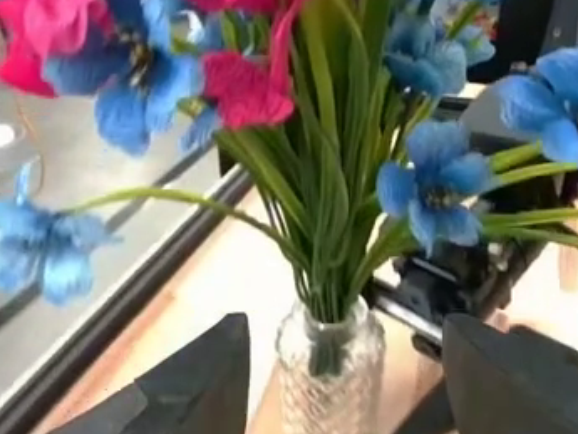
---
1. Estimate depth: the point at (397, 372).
381mm
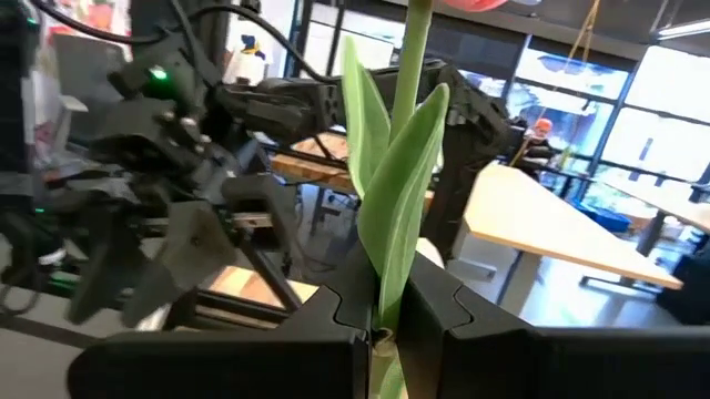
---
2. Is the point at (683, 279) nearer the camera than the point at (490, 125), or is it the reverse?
the point at (490, 125)
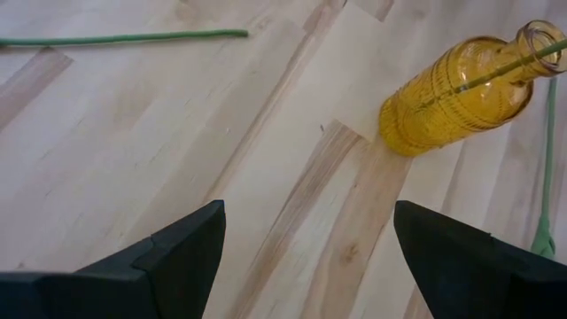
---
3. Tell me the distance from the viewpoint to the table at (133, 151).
213mm
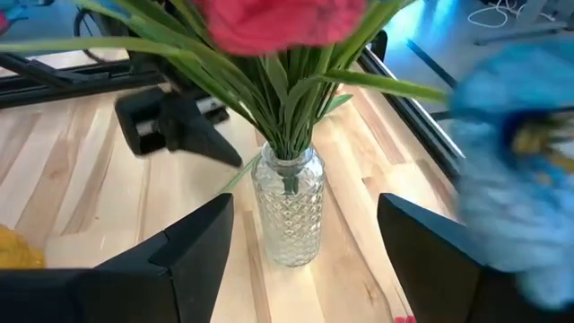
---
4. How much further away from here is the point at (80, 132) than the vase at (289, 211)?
219mm
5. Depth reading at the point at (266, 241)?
272mm
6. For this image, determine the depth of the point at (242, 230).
312mm
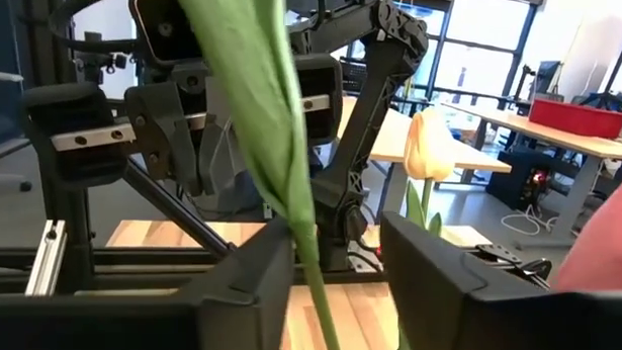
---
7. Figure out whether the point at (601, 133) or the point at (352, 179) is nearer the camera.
the point at (352, 179)
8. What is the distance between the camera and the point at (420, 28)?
454mm
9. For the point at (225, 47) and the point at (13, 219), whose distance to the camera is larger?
the point at (13, 219)
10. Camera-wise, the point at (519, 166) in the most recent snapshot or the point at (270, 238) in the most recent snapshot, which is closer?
the point at (270, 238) in the most recent snapshot
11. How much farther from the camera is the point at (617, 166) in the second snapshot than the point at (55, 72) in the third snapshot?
4402mm
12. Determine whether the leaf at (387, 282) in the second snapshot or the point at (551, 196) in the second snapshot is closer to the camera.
the leaf at (387, 282) in the second snapshot
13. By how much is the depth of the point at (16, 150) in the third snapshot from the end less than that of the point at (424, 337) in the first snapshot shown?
130mm
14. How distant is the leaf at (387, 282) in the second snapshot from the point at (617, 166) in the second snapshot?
5695mm
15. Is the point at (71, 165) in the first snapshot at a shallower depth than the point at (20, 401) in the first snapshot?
nope
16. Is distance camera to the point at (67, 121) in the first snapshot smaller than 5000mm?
yep
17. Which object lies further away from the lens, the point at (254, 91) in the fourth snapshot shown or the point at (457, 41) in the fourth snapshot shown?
the point at (457, 41) in the fourth snapshot shown
